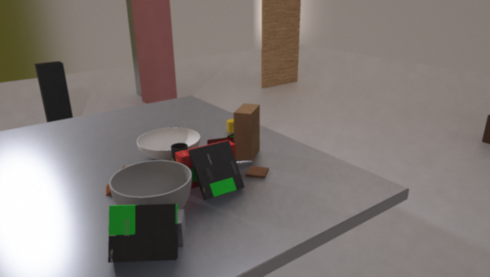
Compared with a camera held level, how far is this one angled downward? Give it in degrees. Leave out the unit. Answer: 22
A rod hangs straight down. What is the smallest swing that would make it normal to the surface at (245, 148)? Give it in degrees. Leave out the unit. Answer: 90
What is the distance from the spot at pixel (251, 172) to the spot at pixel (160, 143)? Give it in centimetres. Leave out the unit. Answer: 31
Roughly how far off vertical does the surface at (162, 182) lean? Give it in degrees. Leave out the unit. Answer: 23
